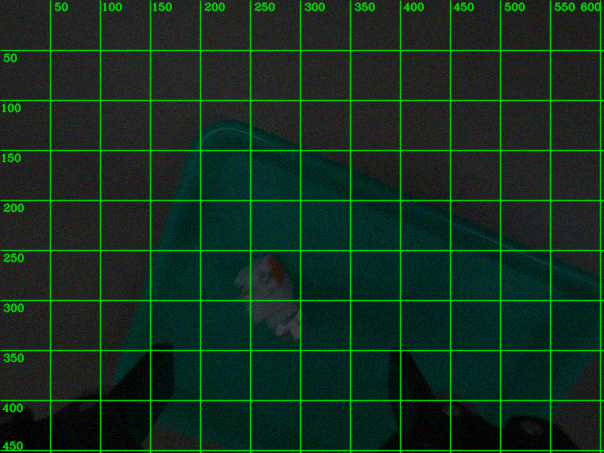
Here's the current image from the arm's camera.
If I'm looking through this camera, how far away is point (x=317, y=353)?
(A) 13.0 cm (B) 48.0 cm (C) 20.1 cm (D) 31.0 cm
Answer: D
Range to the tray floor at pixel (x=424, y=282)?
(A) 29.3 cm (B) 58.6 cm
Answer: A
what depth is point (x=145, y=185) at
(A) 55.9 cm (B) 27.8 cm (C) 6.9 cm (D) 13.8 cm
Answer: B
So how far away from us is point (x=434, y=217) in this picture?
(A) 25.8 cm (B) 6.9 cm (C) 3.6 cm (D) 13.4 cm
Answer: A
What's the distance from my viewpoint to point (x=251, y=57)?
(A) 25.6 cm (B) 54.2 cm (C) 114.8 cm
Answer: A
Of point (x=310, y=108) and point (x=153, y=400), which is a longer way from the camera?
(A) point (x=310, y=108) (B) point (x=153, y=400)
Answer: A
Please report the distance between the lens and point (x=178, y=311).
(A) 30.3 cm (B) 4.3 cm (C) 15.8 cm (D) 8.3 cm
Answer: A
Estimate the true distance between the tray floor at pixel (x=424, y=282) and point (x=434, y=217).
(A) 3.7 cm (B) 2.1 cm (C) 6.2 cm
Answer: C
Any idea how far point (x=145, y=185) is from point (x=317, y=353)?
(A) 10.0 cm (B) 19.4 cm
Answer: B
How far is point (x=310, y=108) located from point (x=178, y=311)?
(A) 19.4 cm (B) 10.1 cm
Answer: A
